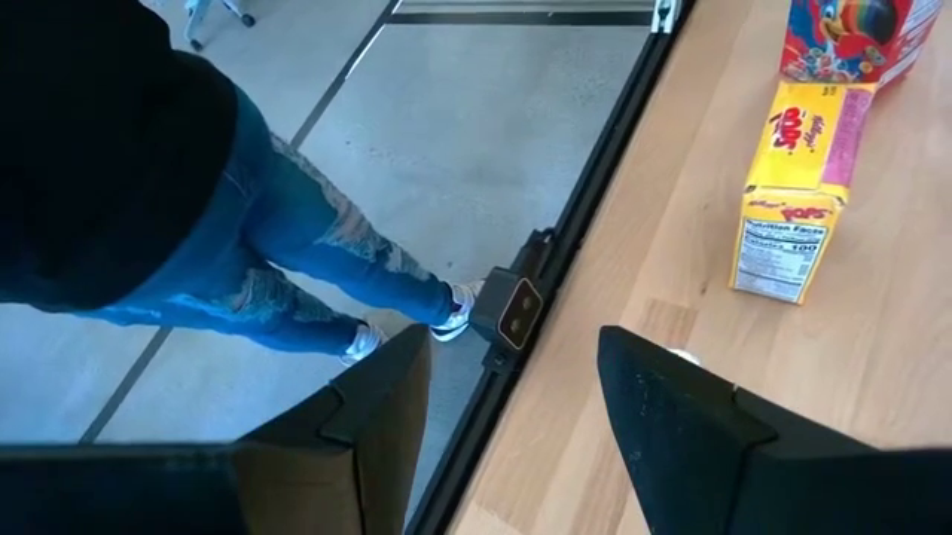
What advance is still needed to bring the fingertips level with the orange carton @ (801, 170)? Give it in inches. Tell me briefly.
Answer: About 4.9 in, forward only.
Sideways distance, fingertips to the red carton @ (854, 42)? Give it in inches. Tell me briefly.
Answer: Close to 9.6 in right.
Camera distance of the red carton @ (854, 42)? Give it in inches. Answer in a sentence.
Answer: It's 12.7 in away.
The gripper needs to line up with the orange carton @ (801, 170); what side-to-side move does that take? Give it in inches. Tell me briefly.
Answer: Roughly 5.5 in right.
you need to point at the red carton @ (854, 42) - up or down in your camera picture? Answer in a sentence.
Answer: The gripper should go up.
